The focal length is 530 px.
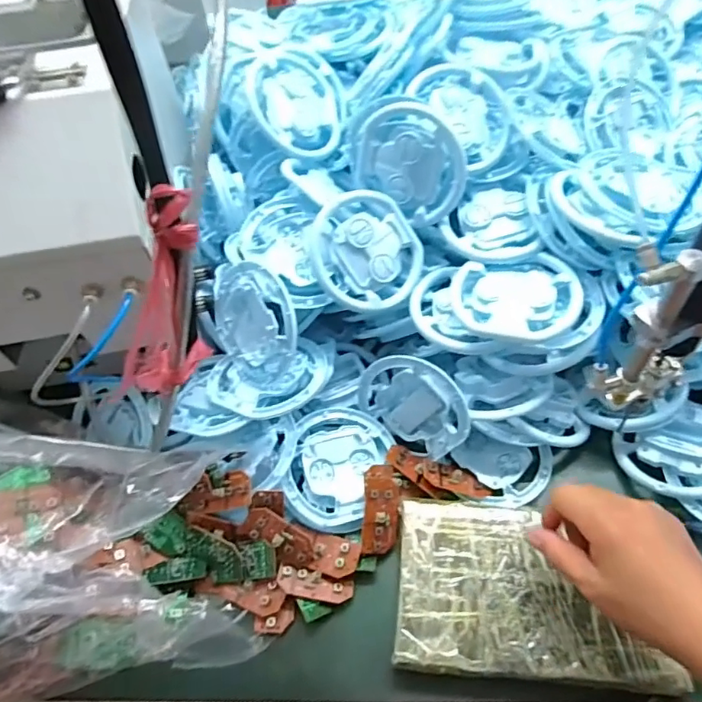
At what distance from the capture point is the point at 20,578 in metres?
0.336

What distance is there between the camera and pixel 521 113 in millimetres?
479

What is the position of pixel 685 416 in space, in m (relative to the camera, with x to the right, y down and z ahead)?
(0.295, 0.058, 0.457)

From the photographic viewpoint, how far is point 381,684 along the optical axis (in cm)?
40.1

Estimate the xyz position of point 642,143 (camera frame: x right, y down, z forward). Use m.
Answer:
(0.289, -0.204, 0.516)

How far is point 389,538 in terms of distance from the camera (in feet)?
1.437

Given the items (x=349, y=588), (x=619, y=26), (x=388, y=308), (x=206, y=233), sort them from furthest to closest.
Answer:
(x=619, y=26) > (x=206, y=233) > (x=388, y=308) > (x=349, y=588)

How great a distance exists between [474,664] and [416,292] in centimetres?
29.5

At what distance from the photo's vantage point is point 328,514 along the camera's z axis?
444mm

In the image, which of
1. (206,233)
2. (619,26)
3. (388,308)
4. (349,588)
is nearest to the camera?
(349,588)

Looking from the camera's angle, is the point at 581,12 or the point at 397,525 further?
the point at 581,12

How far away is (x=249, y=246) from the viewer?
467mm

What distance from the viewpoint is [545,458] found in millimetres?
477

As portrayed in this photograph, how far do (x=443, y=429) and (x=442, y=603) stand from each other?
0.459 feet

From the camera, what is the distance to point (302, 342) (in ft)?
1.625

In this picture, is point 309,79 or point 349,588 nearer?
point 349,588

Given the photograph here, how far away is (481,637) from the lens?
0.380 m

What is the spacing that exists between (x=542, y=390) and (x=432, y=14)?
39.2cm

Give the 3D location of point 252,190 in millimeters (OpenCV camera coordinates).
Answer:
(-99, -162, 545)

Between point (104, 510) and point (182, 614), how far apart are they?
0.292ft

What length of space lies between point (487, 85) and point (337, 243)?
0.689ft

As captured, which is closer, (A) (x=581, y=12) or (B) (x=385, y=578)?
(B) (x=385, y=578)

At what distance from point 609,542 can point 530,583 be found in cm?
10.5
